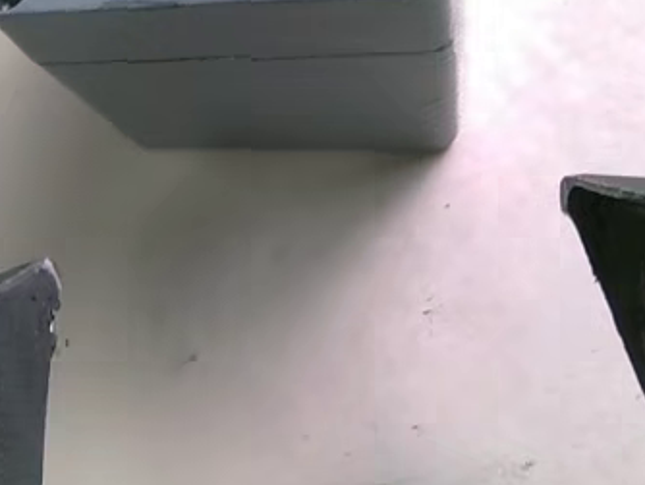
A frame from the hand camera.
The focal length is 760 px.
What's the camera's distance to pixel (153, 180) (metres)? Leave out the unit.
Answer: 0.163
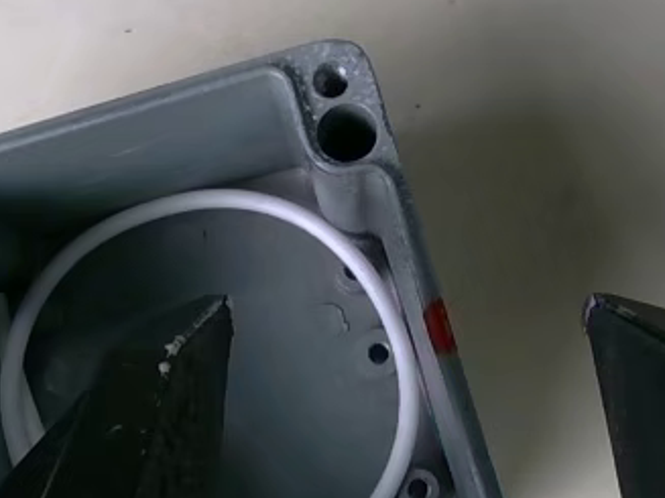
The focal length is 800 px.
What's the camera's distance to the grey box at (100, 161) (metres)? Leave out the unit.
Answer: 0.111
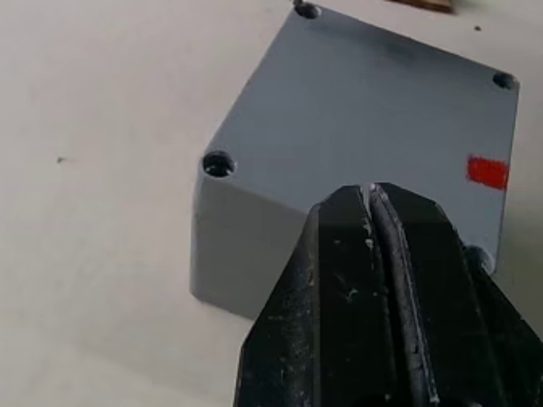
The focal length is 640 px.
What's the camera's distance to the lid at (387, 100) (metres)? Leave out the unit.
Answer: 0.167
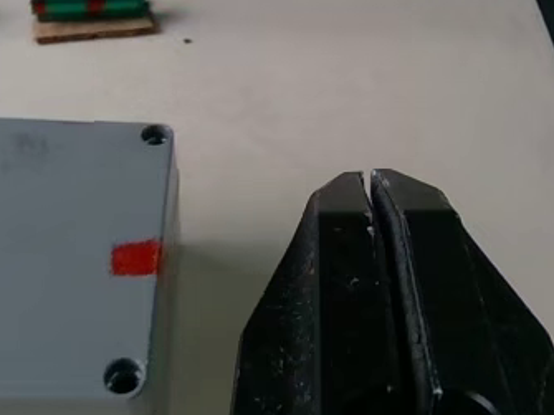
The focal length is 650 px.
What's the camera's distance to pixel (40, 42) (metres)? Leave out the unit.
Answer: 0.272
